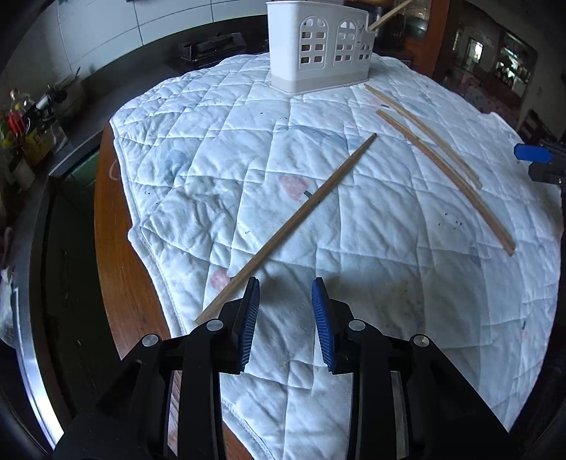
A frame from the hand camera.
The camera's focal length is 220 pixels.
distance from camera to the single chopstick at 294,223? Spell it out.
One hundred fifty-six millimetres
Estimate the distance between the camera and the point at 339,191. Spell it out.
One hundred seventy-one millimetres
Depth estimate for the wooden table at 117,226, please. Spell it out.
One hundred sixty-nine millimetres
Is the point at 166,118 nearer than 420 millimetres to the camera or not?
Yes
Does the gap between the lens and the point at 223,203 exceed 80 millimetres?
Yes
Estimate how far from the lens the point at 178,283 is. Spell it out.
One hundred thirty-four millimetres
Report the depth value at the point at 359,235. Spell it out.
One hundred fifty millimetres
